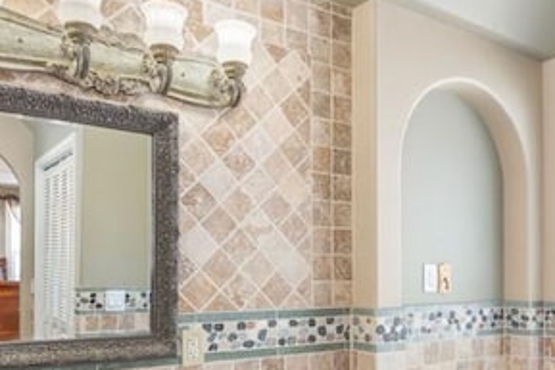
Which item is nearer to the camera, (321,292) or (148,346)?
(148,346)

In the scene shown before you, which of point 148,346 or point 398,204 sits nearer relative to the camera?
point 148,346

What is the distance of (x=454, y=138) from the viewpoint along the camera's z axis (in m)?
2.69

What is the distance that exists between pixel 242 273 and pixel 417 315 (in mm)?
896

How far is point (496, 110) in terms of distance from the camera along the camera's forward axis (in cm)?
267

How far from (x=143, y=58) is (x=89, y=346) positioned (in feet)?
2.95

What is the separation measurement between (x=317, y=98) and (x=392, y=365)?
107 cm

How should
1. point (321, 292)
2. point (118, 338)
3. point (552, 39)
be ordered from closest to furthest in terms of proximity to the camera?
1. point (118, 338)
2. point (321, 292)
3. point (552, 39)

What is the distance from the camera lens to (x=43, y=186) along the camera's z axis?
1750 mm

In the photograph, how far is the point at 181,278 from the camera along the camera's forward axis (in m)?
1.90

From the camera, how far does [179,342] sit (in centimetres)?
186

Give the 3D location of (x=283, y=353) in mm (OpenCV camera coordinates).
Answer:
(23, 624, 2049)

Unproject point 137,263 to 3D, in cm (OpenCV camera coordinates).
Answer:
(-44, 26, 186)

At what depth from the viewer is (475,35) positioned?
2567 mm

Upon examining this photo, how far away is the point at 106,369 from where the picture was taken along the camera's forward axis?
5.71ft

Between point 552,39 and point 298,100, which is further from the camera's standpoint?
point 552,39

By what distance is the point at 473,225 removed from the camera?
270 centimetres

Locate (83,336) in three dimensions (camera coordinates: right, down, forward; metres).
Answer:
(-0.57, 0.46, 1.73)

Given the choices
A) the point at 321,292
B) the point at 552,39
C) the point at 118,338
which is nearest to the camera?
the point at 118,338

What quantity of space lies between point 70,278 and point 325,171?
3.29 feet

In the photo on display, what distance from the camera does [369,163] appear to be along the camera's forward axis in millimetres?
2222

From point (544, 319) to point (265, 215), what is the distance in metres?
1.53

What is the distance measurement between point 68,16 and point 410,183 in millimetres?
1478
